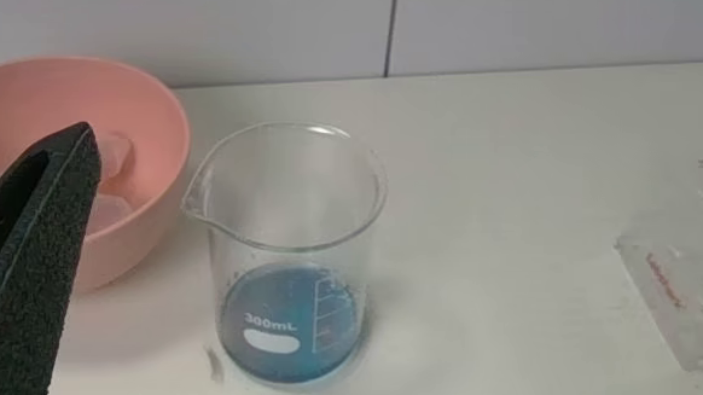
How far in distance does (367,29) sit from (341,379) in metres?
0.255

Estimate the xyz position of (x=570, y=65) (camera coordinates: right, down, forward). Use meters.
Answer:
(0.168, -0.101, 0.594)

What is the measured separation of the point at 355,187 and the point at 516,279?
0.138 metres

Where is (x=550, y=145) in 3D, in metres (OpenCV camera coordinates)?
(0.133, -0.035, 0.524)

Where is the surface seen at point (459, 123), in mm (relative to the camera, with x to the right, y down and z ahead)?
(74, -51, 534)

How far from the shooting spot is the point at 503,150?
517 millimetres

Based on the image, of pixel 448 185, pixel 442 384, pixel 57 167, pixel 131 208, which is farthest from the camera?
pixel 448 185

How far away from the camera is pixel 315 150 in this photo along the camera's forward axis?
0.360 metres

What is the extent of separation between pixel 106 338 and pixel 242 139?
5.31 inches

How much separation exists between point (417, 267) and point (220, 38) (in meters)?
0.208

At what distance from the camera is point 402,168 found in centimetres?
50.0

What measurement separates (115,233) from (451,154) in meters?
0.237

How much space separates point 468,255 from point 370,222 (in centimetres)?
14.8

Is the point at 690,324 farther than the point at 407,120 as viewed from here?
No

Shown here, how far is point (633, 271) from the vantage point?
44.8 cm

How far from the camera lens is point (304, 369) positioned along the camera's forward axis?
1.236 ft

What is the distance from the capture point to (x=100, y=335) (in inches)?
15.83

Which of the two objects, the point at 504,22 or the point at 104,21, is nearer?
the point at 104,21

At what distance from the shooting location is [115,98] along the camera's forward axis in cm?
43.7

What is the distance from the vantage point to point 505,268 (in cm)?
44.7

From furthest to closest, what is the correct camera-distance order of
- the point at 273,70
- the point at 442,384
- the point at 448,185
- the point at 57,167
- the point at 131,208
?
the point at 273,70 > the point at 448,185 > the point at 131,208 > the point at 442,384 > the point at 57,167

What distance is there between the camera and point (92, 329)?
40.4cm
